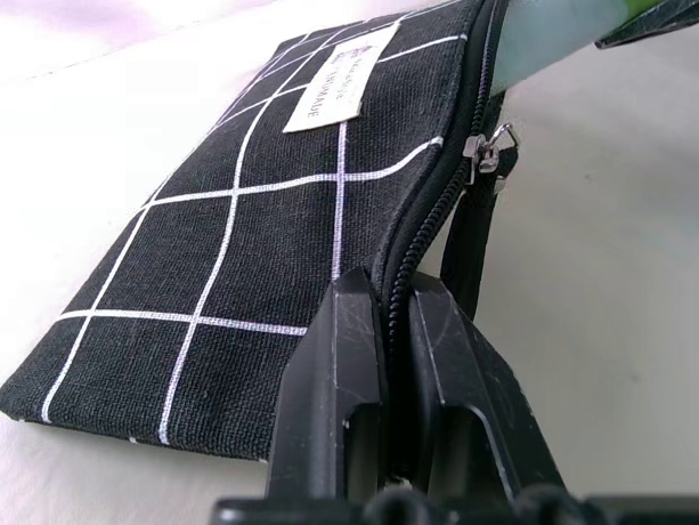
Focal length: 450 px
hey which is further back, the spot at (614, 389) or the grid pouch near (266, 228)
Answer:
The spot at (614, 389).
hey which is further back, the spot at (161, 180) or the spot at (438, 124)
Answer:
The spot at (161, 180).
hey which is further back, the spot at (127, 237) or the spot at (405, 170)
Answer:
The spot at (127, 237).
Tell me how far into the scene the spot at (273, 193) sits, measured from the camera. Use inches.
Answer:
~5.0 inches.
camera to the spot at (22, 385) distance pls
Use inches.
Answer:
~4.7 inches.
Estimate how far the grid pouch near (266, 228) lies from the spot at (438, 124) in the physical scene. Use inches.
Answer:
~2.1 inches.
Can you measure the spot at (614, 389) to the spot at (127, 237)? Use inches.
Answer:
~6.7 inches.
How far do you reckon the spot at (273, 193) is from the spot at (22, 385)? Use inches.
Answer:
~3.4 inches.
